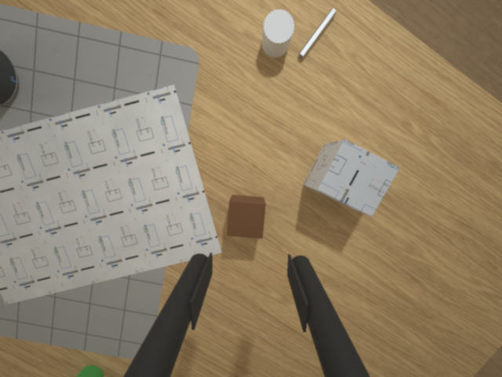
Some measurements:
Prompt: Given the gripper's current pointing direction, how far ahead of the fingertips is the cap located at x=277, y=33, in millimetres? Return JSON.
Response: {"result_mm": 111}

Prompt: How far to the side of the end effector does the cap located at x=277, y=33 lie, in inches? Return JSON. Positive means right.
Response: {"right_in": 1}

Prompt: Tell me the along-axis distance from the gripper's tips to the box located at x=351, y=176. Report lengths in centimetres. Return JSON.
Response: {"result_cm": 8}

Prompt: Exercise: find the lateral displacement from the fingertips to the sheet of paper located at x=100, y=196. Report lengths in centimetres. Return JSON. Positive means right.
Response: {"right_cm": -19}

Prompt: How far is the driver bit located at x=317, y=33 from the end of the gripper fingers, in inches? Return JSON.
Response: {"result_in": 10}

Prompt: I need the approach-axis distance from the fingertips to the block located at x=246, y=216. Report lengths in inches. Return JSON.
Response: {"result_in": 4}

